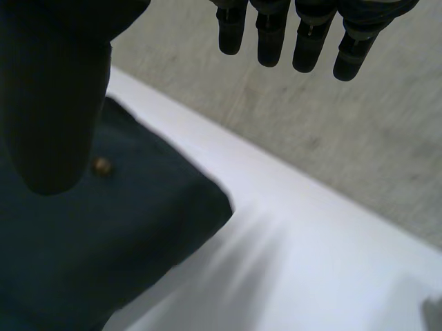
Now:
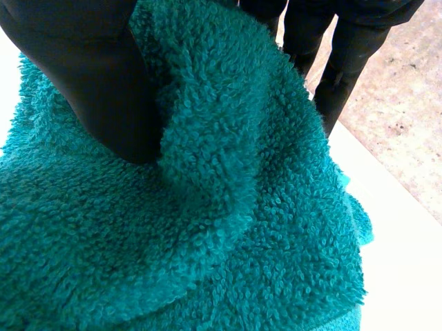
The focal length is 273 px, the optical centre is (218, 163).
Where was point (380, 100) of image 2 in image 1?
[289, 123]
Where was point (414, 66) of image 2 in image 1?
[304, 88]
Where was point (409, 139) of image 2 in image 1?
[324, 150]
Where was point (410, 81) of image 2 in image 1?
[306, 101]
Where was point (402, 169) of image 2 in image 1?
[329, 177]
